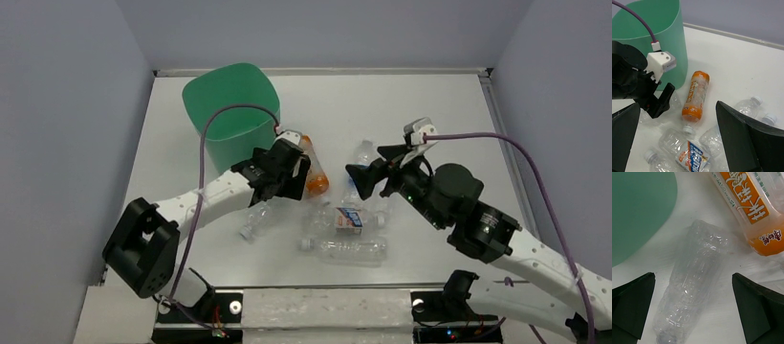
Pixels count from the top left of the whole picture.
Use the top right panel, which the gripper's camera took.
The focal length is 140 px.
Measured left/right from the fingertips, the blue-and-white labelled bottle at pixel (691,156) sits 2.6 cm right.
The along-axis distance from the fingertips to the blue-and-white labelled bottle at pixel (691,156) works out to 1.1 cm.
